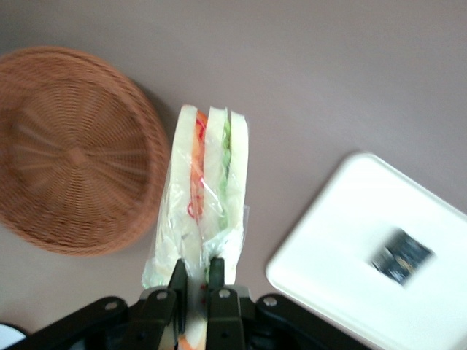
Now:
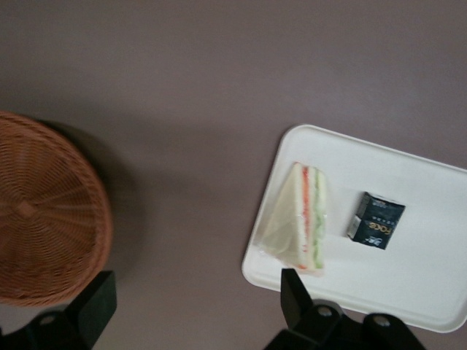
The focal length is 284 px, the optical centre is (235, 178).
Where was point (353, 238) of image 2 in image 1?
[378, 268]
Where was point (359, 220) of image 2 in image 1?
[389, 253]
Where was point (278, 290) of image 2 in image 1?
[292, 297]
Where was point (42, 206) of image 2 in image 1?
[93, 158]
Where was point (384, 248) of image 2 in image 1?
[403, 284]
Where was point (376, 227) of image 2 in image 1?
[403, 263]
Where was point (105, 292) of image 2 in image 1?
on the gripper
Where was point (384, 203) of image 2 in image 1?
[417, 244]
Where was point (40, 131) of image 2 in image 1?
[126, 86]
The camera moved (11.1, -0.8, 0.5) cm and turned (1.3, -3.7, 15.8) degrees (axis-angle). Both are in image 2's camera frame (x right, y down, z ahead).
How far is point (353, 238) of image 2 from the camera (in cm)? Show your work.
Match in image 1: (378, 268)
Lens distortion: small
Without the rotation = (378, 268) rotated by (-1.3, 3.7, -15.8) degrees = (424, 232)
Parallax in x = 424 − 353 = 71 px
Pixels from centre = 424 − 235 = 189 px
Depth = (focal length × move right − pixels from centre × move ahead) ÷ parallax = (284 × 11.1 − 189 × 0.5) ÷ 71 = (3152.4 − 94.5) ÷ 71 = 3057.9 ÷ 71 = 43.1 cm
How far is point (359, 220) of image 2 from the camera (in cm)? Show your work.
Match in image 1: (389, 253)
Lens distortion: small
Without the rotation = (389, 253) rotated by (-1.3, 3.7, -15.8) degrees = (431, 214)
Parallax in x = 431 − 359 = 72 px
Pixels from centre = 431 − 235 = 196 px
Depth = (focal length × move right − pixels from centre × move ahead) ÷ parallax = (284 × 11.1 − 196 × 0.5) ÷ 72 = (3152.4 − 98) ÷ 72 = 3054.4 ÷ 72 = 42.4 cm
